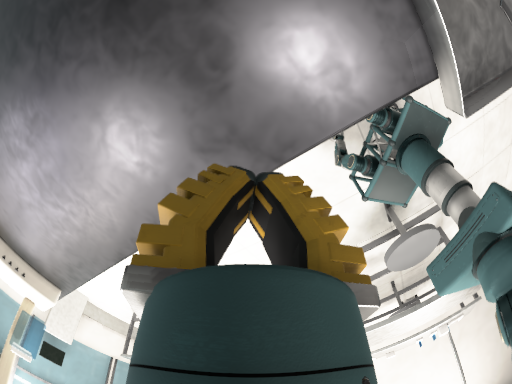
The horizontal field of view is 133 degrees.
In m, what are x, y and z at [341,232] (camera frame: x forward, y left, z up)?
(0.087, -0.036, -0.017)

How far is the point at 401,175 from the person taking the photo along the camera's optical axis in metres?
0.825

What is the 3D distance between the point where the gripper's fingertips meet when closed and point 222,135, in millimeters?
262

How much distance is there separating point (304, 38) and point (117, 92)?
31.2 cm

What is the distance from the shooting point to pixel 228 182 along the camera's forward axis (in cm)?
10.0

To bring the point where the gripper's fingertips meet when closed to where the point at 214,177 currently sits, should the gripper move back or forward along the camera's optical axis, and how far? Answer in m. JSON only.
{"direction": "back", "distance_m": 0.017}

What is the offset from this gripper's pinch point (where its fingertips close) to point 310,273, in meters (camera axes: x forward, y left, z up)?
(-0.072, -0.014, -0.012)

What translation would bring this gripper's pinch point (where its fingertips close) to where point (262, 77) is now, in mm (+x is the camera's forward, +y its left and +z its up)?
(180, -12, 177)

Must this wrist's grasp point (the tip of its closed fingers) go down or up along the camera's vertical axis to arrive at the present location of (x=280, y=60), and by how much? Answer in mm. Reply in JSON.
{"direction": "up", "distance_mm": 199}

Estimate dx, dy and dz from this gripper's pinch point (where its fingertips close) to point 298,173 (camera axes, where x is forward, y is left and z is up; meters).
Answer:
(1.280, -0.276, 0.125)

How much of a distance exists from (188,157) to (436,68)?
49.4 centimetres

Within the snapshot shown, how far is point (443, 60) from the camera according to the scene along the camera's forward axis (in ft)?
0.743

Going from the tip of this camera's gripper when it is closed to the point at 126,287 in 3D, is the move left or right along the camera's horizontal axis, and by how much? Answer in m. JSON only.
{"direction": "left", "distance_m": 0.032}

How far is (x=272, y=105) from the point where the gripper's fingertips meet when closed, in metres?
0.252

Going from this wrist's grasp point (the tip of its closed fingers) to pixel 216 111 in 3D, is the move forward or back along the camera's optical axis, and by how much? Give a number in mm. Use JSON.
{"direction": "forward", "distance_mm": 211}

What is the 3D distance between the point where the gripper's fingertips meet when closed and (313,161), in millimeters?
1295

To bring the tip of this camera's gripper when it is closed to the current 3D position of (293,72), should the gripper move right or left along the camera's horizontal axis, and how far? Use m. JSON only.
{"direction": "right", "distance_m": 0.058}

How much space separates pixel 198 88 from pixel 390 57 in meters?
0.316

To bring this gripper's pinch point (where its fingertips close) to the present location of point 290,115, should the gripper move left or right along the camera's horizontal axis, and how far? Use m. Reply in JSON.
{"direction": "right", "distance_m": 0.057}

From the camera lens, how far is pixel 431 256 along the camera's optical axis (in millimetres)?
2129
